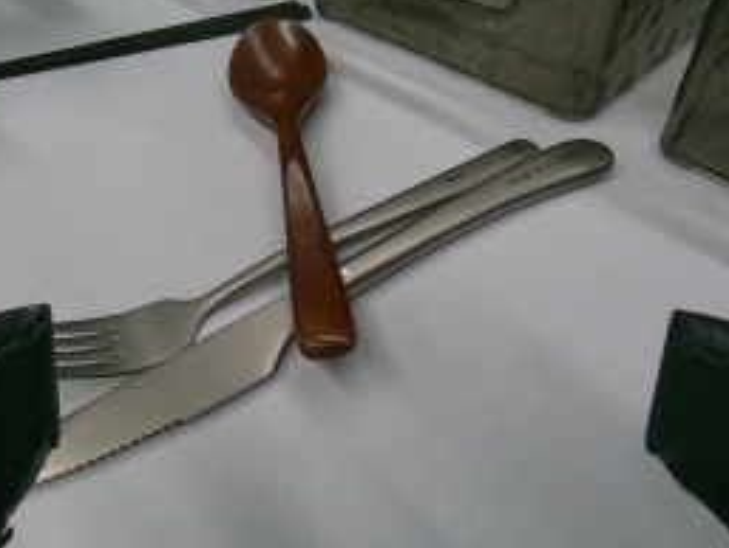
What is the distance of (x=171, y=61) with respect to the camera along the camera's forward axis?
0.943 ft

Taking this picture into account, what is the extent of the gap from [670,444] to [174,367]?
126mm

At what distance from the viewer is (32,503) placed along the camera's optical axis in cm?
14.7

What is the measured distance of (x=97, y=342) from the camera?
177 millimetres

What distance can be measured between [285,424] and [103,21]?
269 millimetres

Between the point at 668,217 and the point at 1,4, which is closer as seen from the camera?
the point at 668,217

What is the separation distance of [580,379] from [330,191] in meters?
0.102

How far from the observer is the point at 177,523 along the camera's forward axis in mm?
144

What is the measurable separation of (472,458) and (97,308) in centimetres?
12.1

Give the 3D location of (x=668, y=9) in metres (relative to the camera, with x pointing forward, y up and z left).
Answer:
(0.234, 0.094, -0.107)

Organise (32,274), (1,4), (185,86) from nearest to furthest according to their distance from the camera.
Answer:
(32,274) < (185,86) < (1,4)

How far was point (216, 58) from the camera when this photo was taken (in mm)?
285

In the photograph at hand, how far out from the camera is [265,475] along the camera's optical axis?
5.97 inches

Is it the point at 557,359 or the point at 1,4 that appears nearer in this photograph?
the point at 557,359

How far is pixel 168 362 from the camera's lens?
0.566 feet

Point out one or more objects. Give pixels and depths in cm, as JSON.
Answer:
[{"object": "steel knife", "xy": [211, 370], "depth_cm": 17.0}, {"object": "brown wooden spoon", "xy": [299, 194], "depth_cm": 20.0}, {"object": "steel fork", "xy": [157, 325], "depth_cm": 18.1}]

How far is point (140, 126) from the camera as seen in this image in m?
0.254

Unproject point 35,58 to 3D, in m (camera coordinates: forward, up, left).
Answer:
(0.300, 0.112, 0.170)
